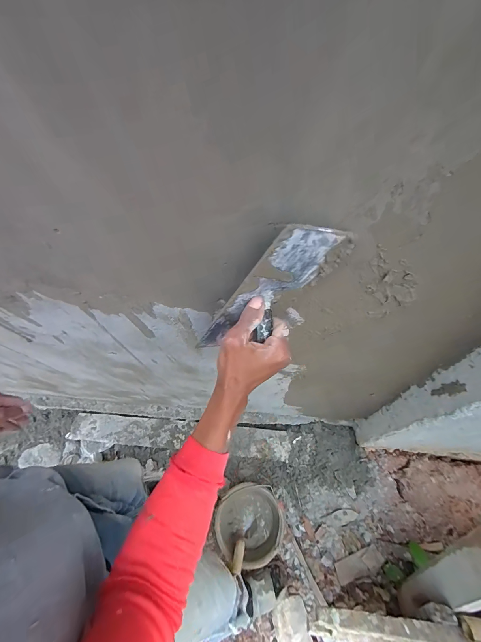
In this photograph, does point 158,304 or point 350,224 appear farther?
point 158,304

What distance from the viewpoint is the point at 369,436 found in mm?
936

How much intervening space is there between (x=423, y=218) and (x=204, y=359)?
49.7 cm

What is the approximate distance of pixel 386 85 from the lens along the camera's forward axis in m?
0.18

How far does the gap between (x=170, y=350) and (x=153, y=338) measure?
2.60 inches

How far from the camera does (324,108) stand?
194mm

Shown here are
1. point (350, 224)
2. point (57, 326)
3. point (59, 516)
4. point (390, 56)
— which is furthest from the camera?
point (57, 326)

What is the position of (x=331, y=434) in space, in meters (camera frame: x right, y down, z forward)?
(0.402, 0.503, 1.184)

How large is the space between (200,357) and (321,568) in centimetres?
100.4

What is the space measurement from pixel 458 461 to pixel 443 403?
2.910 ft

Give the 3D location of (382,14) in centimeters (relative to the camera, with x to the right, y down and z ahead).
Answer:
(8.1, -17.5, 15.2)

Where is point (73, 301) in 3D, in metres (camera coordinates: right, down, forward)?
(-0.288, -0.034, 0.460)

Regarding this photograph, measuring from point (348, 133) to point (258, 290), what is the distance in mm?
179

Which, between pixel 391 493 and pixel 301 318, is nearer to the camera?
pixel 301 318

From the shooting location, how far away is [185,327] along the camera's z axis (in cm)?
51.0

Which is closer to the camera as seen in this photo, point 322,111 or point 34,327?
point 322,111

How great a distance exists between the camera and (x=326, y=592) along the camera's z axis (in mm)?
971

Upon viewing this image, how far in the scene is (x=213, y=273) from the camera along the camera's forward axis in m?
0.40

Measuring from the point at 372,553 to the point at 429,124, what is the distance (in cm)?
136.2

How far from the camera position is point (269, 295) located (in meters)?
0.36

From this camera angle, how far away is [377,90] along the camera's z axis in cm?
18.5

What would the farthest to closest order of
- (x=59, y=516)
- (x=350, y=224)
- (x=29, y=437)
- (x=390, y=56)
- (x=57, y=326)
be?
(x=29, y=437) > (x=57, y=326) > (x=59, y=516) > (x=350, y=224) > (x=390, y=56)

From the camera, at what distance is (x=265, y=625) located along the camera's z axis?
3.064 feet
